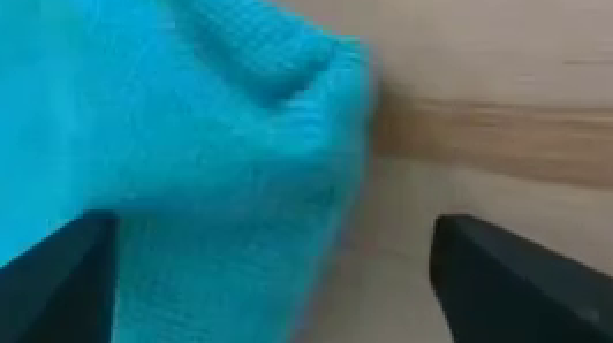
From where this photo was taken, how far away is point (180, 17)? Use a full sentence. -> The z-distance from the camera to point (180, 17) is 4.3 inches.
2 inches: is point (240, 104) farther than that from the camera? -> Yes.
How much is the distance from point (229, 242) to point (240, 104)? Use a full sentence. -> Taking depth into account, point (229, 242) and point (240, 104) are 0.8 inches apart.
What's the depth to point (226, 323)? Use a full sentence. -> The z-distance from the camera to point (226, 323) is 4.6 inches.
